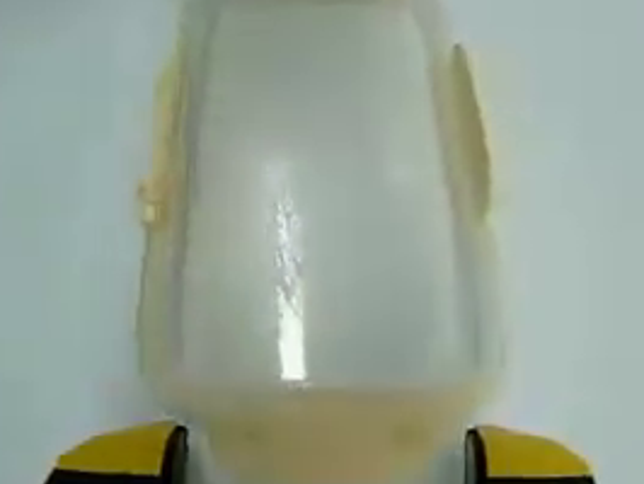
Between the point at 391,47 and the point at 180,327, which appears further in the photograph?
the point at 391,47

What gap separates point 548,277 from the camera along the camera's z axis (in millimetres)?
168

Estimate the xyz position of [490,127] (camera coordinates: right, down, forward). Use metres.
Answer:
(0.067, -0.044, 0.190)

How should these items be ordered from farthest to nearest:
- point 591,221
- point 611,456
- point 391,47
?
point 391,47 → point 591,221 → point 611,456

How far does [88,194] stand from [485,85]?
163 mm

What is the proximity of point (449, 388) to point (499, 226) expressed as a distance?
2.38 inches

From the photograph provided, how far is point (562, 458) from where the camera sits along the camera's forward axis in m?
0.089

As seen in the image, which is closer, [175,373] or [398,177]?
[175,373]

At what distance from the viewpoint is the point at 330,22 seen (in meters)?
0.205

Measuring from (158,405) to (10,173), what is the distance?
0.349ft

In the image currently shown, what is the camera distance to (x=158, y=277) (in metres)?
0.161

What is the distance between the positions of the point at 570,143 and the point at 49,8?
24.7 centimetres

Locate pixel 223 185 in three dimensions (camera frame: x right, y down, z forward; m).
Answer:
(-0.034, -0.019, 0.174)

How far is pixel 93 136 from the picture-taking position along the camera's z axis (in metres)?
0.178

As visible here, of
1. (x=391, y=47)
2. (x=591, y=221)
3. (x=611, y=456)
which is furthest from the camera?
(x=391, y=47)

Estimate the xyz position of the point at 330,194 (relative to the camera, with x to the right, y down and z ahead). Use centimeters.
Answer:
(0.3, -1.6, 17.5)

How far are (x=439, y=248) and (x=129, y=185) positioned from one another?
0.362 feet

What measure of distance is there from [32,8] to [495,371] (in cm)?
25.7

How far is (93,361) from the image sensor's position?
149 millimetres

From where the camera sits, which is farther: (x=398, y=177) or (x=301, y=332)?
(x=398, y=177)

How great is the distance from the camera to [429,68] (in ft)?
0.652

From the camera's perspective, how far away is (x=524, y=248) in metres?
0.172

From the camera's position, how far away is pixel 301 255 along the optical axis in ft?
0.545
